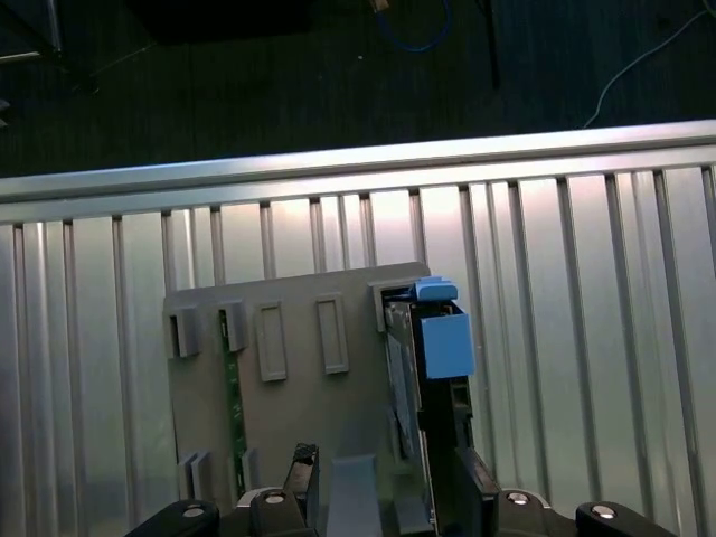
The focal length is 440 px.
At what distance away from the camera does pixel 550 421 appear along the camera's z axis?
343mm

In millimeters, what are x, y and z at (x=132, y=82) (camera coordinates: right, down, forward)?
(-629, -534, 1219)

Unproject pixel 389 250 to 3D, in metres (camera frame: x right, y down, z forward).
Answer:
(0.025, -0.019, 0.350)

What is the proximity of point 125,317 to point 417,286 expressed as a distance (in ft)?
0.858

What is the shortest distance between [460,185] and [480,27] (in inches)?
43.22

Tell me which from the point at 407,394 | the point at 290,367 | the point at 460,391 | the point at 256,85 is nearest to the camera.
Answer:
the point at 460,391

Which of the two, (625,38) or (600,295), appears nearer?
(600,295)

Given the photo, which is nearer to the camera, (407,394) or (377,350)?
(407,394)

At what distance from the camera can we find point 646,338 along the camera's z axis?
34.7 cm

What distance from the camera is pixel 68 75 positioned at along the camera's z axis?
1.140 meters

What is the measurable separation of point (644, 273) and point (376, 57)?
1072 millimetres

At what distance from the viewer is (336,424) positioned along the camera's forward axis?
1.095ft

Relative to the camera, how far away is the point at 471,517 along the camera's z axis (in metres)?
0.116

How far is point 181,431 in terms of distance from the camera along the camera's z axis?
336 mm

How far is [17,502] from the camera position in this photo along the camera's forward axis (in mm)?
337

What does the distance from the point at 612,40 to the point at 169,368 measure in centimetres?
143.2

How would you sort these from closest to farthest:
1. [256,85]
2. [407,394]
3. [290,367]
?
[407,394] → [290,367] → [256,85]

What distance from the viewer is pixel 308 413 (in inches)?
13.15

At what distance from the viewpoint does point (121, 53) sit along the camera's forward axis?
122.3 centimetres

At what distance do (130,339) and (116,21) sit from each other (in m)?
1.268

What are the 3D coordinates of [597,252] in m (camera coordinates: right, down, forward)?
(0.192, -0.017, 0.351)

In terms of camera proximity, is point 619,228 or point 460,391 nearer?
point 460,391

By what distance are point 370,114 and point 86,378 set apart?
3.405ft
